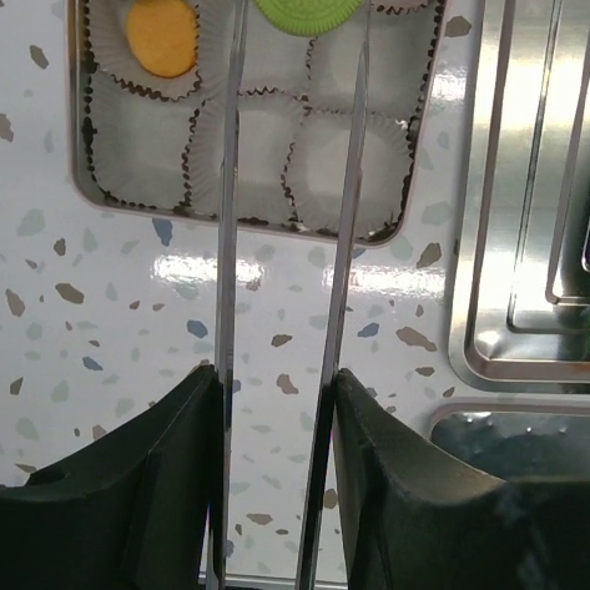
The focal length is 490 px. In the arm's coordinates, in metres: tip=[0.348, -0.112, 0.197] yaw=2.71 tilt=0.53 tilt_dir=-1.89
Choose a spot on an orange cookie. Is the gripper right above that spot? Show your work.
Orange cookie: pixel (161, 23)
Where the gripper would land: (303, 247)
Offset right in the picture ≈ -0.078 m
Offset up in the picture ≈ 0.129 m
Picture right, in the arm's axes = (cos(yaw), sin(yaw)) = (cos(2.71), sin(2.71)) = (-0.908, 0.418)
Picture up, in the arm's axes = (-sin(yaw), cos(yaw)) = (-0.418, -0.908)
Move = offset right × picture right + offset up × picture up = -0.078 × (-0.908, 0.418) + 0.129 × (-0.418, -0.908) = (0.017, -0.150) m
New position = tip + move = (0.348, -0.112) + (0.017, -0.150) = (0.365, -0.262) m
Length of the move = √(0.017² + (-0.150)²) = 0.151 m
Lined up (within 0.02 m)? 0.151 ≥ 0.02, so no
